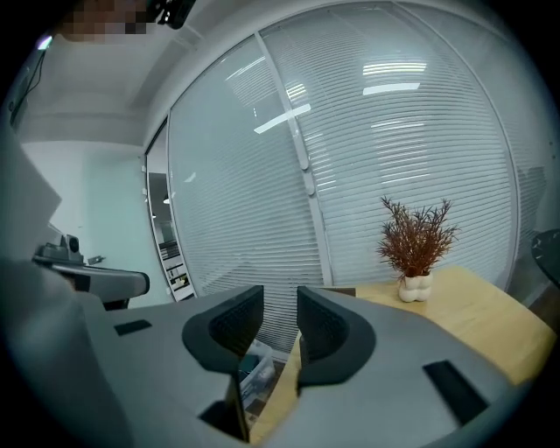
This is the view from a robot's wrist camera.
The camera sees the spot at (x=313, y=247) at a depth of 0.52 m.
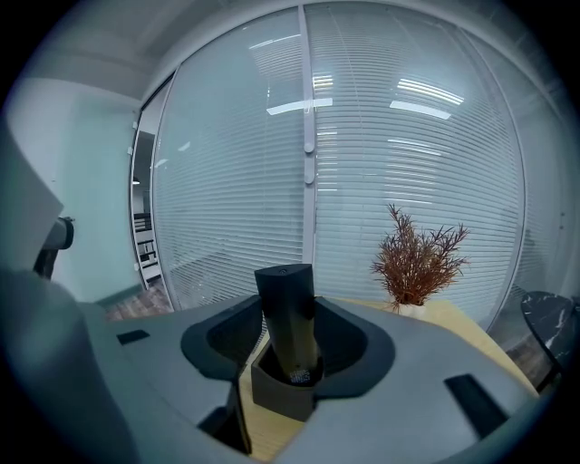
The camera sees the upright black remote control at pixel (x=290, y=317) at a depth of 0.09 m.
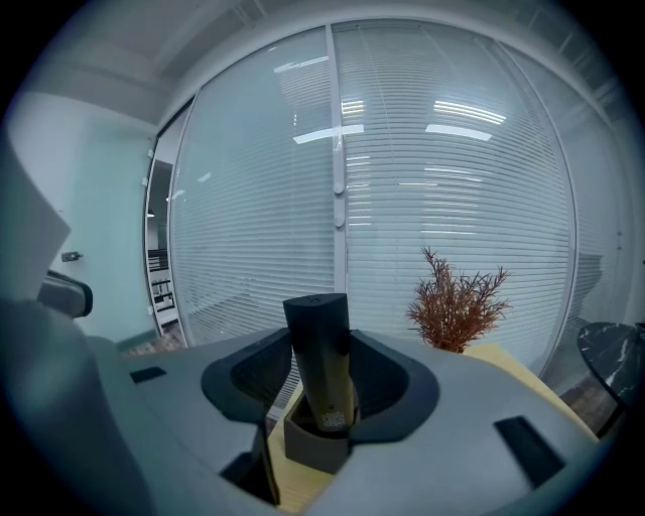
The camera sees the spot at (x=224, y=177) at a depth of 0.57 m.
